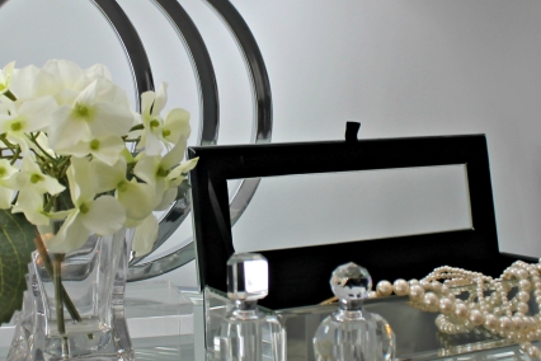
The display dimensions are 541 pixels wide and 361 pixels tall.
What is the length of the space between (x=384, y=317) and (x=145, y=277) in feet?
1.04

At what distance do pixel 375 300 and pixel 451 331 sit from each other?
7cm

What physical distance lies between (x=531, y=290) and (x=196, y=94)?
1.67 ft

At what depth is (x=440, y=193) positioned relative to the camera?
968mm

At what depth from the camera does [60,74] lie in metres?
0.58

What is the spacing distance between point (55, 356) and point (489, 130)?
1.77 ft

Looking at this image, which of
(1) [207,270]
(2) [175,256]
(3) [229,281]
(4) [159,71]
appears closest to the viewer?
(3) [229,281]

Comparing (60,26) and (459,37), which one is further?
(60,26)

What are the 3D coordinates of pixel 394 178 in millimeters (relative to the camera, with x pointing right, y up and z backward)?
(137, 3, -990)

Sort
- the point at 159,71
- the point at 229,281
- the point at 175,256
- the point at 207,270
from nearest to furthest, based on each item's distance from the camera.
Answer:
the point at 229,281 < the point at 207,270 < the point at 175,256 < the point at 159,71

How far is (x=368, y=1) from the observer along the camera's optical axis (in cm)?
99

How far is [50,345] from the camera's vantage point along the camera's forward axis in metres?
0.61

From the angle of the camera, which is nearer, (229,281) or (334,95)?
(229,281)

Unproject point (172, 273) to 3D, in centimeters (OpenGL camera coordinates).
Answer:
(-13, -12, -111)

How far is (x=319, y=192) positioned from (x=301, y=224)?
5cm

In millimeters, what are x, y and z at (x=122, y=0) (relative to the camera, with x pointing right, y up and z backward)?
(-192, 234, -1113)

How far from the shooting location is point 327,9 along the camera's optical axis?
1009 millimetres

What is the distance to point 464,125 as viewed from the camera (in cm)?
95

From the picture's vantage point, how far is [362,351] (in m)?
0.54

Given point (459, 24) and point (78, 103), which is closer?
point (78, 103)

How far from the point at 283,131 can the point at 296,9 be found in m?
0.15

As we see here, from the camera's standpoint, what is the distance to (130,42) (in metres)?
0.83

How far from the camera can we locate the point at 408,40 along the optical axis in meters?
0.97
